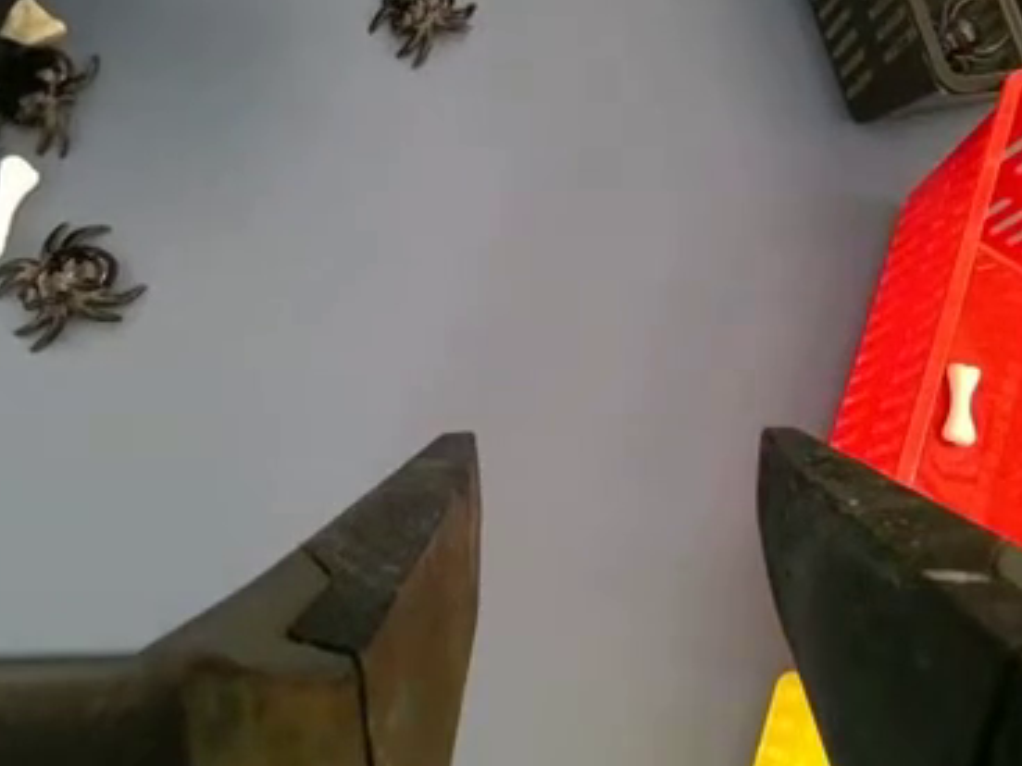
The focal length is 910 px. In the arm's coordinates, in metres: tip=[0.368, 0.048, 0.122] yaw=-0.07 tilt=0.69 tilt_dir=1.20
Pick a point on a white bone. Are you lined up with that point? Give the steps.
White bone: at (18, 179)
Spot straight below the gripper: (451, 549)
Offset right in the image ≈ -0.110 m
Offset up in the image ≈ 0.085 m
Image right, in the arm's axes = (cos(yaw), sin(yaw)) = (cos(-0.07), sin(-0.07)) = (0.998, -0.070)
Image up, in the arm's axes = (-sin(yaw), cos(yaw)) = (0.070, 0.998)
Move = offset right × image right + offset up × image up = -0.110 × (0.998, -0.070) + 0.085 × (0.070, 0.998) = (-0.104, 0.093) m
Target = tip + move = (0.368, 0.048) + (-0.104, 0.093) = (0.264, 0.141) m
Distance to move = √((-0.104)² + 0.093²) = 0.140 m
Lined up (within 0.02 m)? 0.140 ≥ 0.02, so no
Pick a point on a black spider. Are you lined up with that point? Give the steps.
Black spider: at (426, 15)
Spot straight below the gripper: (451, 549)
Offset right in the image ≈ -0.013 m
Offset up in the image ≈ 0.147 m
Image right, in the arm's axes = (cos(yaw), sin(yaw)) = (cos(-0.07), sin(-0.07)) = (0.998, -0.070)
Image up, in the arm's axes = (-sin(yaw), cos(yaw)) = (0.070, 0.998)
Move = offset right × image right + offset up × image up = -0.013 × (0.998, -0.070) + 0.147 × (0.070, 0.998) = (-0.003, 0.148) m
Target = tip + move = (0.368, 0.048) + (-0.003, 0.148) = (0.365, 0.196) m
Distance to move = √((-0.003)² + 0.148²) = 0.148 m
Lined up (within 0.02 m)? 0.148 ≥ 0.02, so no
